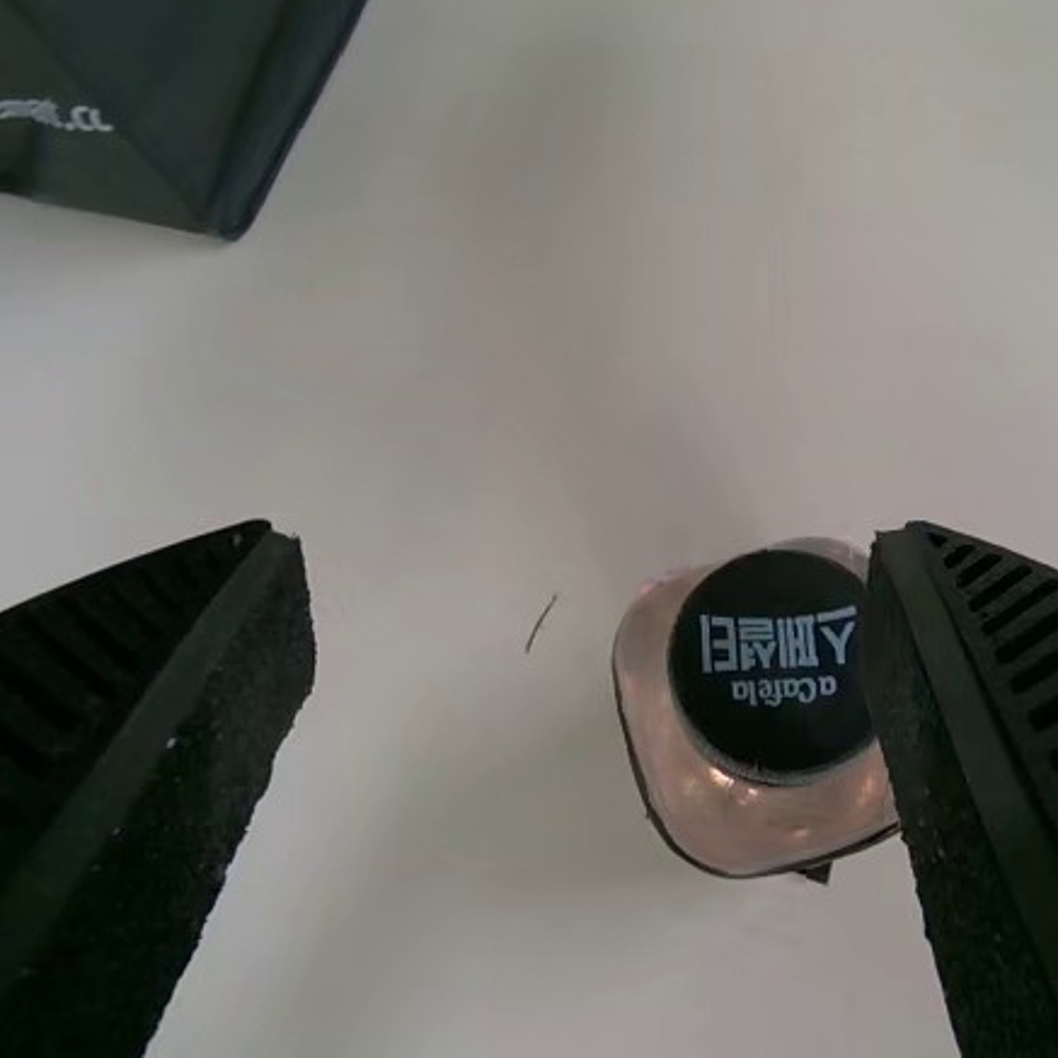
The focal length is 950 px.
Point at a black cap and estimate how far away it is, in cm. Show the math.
Location: (766, 633)
Endpoints: (762, 553), (774, 782)
Span in the image = √((774 - 762)² + (782 - 553)²) = 229 px
Physical span ≈ 3.9 cm
Distance = focal length × physical span / span in the image = 950 × 3.9 / 229 = 16.2 cm
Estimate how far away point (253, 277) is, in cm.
39.6
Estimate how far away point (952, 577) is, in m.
0.108
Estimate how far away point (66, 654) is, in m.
0.090
